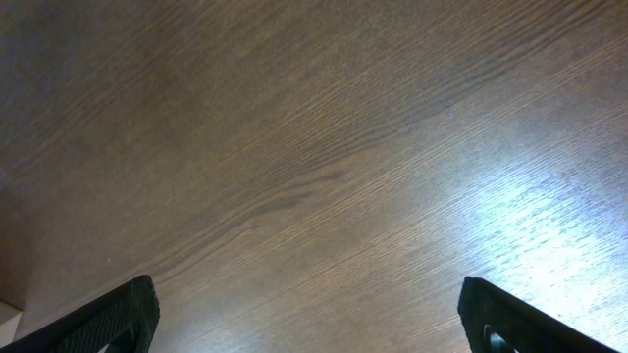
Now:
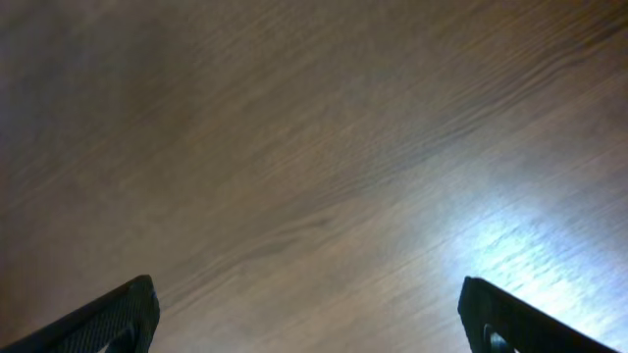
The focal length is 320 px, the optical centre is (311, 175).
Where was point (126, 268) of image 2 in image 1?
[138, 222]
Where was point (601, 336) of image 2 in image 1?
[627, 293]
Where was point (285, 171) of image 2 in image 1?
[297, 120]
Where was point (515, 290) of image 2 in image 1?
[539, 246]
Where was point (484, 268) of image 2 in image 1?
[507, 223]
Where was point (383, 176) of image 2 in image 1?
[402, 125]
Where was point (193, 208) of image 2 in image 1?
[203, 160]
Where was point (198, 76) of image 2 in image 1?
[202, 18]
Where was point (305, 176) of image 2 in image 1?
[319, 126]
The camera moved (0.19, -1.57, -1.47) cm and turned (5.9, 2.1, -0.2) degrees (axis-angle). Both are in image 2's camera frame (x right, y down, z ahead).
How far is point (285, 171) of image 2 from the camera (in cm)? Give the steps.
In image 1: (297, 120)
Lens distortion: small
Without the rotation = (297, 120) rotated by (-5.9, -2.1, 0.2) degrees = (286, 153)
Disparity in y = 153 - 171 = -18 px
Pixels from centre = 153 - 175 = -22 px
Depth = (focal length * move down - pixels from centre * move ahead) / disparity = (320 * (-1.57) - (-22) * (-1.47)) / (-18) = (-502.4 - 32.34) / (-18) = -534.74 / (-18) = 29.7 cm
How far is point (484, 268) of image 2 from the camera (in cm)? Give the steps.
In image 1: (507, 223)
Lens distortion: small
Without the rotation = (507, 223) rotated by (-5.9, -2.1, 0.2) degrees = (495, 257)
Disparity in x = 495 - 484 = 11 px
Pixels from centre = 495 - 311 = 184 px
Depth = (focal length * move right - pixels from centre * move ahead) / disparity = (320 * 0.19 - 184 * (-1.47)) / 11 = (60.8 - (-270.48)) / 11 = 331.28 / 11 = 30.1 cm
